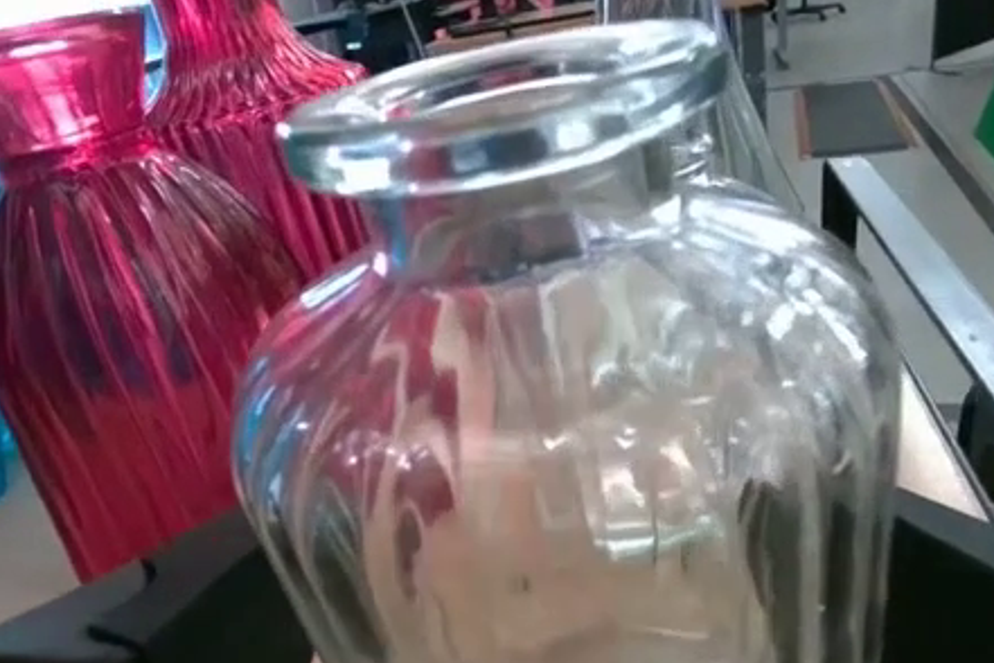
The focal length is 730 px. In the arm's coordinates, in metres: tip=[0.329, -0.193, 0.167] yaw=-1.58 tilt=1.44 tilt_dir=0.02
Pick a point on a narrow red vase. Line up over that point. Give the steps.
Narrow red vase: pixel (136, 273)
Where the gripper would land: (584, 490)
Gap right in the picture: about -0.065 m
Gap up in the picture: about 0.023 m
Picture right, in the arm's axes = (cos(yaw), sin(yaw)) = (cos(-1.58), sin(-1.58)) = (-0.009, -1.000)
Picture up, in the arm's axes = (-sin(yaw), cos(yaw)) = (1.000, -0.009)
Move = gap right * picture right + gap up * picture up = -0.065 * (-0.009, -1.000) + 0.023 * (1.000, -0.009) = (0.024, 0.065) m
Goal = tip + move = (0.329, -0.193) + (0.024, 0.065) = (0.353, -0.128) m
Length of the move = sqrt(0.024^2 + 0.065^2) = 0.069 m
Lined up before the move (within 0.02 m)? 0.069 >= 0.02, so no
